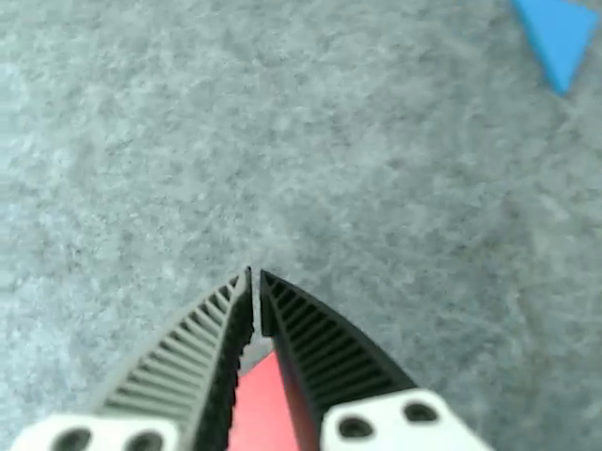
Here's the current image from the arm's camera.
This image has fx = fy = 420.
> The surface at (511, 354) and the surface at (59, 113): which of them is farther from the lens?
The surface at (59, 113)
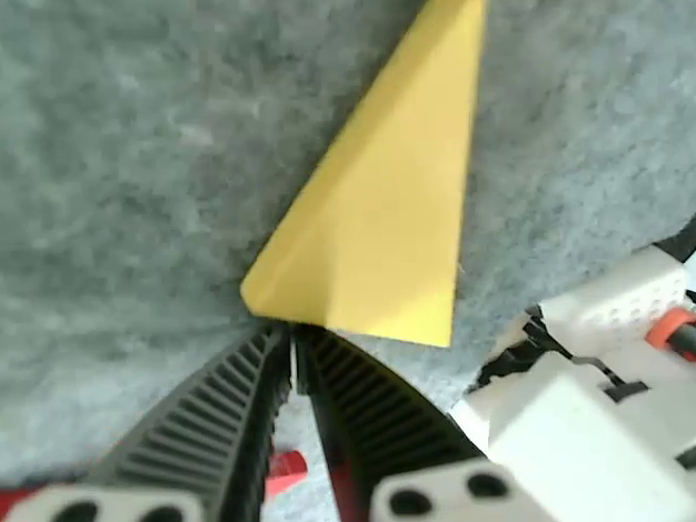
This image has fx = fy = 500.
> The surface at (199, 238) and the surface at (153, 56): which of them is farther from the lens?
The surface at (199, 238)
